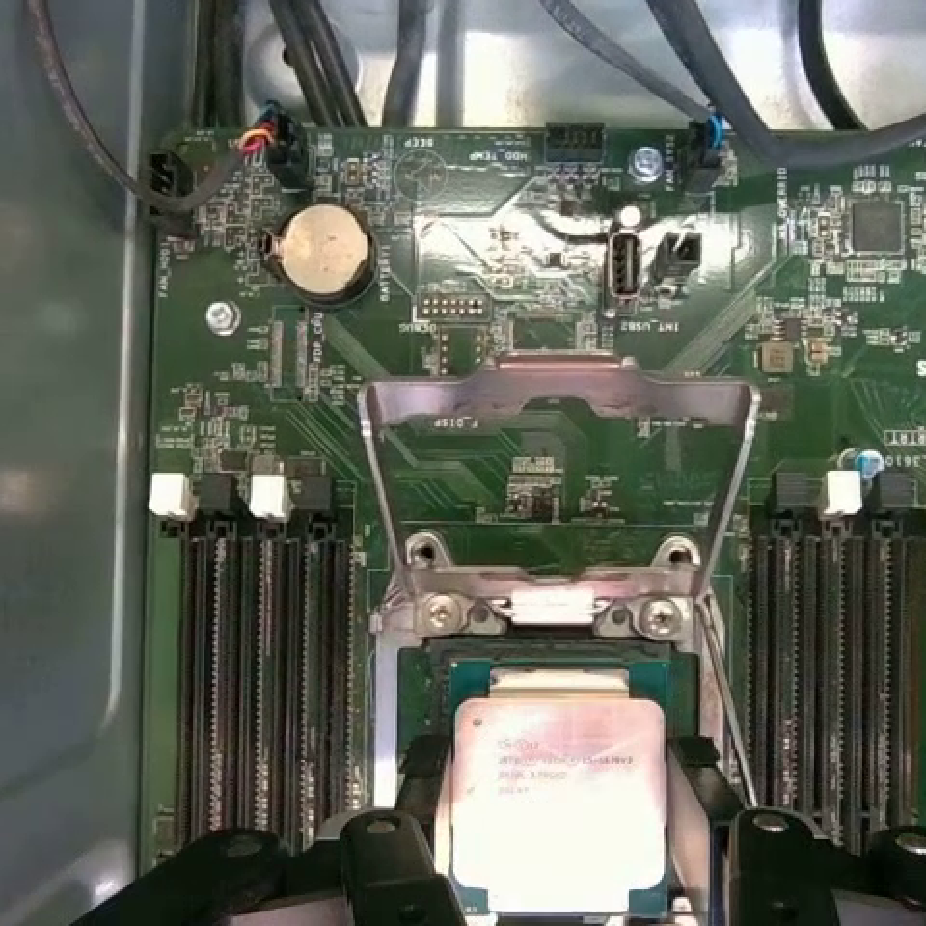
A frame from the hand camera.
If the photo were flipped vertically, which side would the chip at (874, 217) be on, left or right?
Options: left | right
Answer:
right
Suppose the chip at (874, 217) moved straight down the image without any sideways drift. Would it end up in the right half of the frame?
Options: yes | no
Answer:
yes
